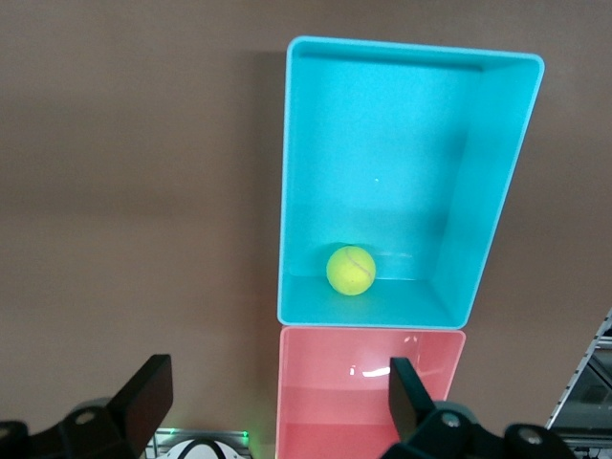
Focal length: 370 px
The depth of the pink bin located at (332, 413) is 67.1 centimetres.
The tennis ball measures 6.4 centimetres across.
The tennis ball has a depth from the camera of 48.5 centimetres.
